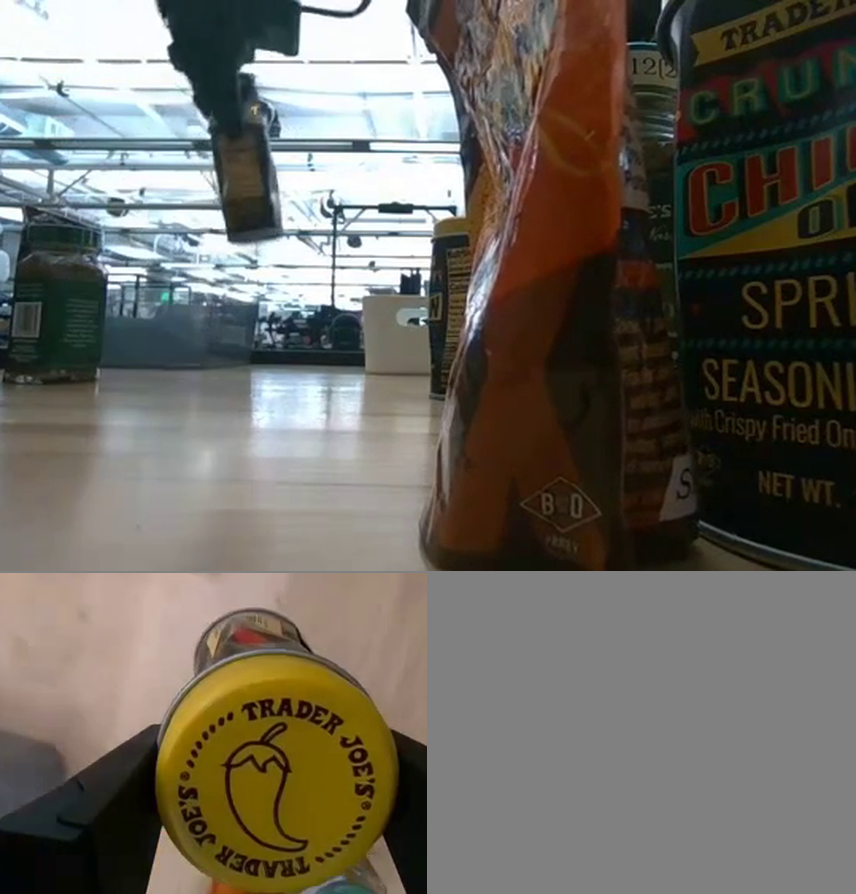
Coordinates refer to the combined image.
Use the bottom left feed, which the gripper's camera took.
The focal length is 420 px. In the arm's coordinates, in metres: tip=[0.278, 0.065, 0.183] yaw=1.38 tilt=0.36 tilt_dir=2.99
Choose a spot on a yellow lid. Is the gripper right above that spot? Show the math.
Yellow lid: at (275, 769)
Where the gripper would land: (265, 750)
Offset right in the image ≈ 0.000 m
Offset up in the image ≈ 0.002 m
Image right, in the arm's axes = (cos(yaw), sin(yaw)) = (cos(1.38), sin(1.38)) = (0.190, 0.982)
Image up, in the arm's axes = (-sin(yaw), cos(yaw)) = (-0.982, 0.190)
Move = offset right × image right + offset up × image up = 0.000 × (0.190, 0.982) + 0.002 × (-0.982, 0.190) = (-0.002, 0.000) m
Target = tip + move = (0.278, 0.065) + (-0.002, 0.000) = (0.276, 0.065) m
Distance to move = √((-0.002)² + 0.000²) = 0.002 m
Lined up (within 0.02 m)? 0.002 < 0.02, so yes
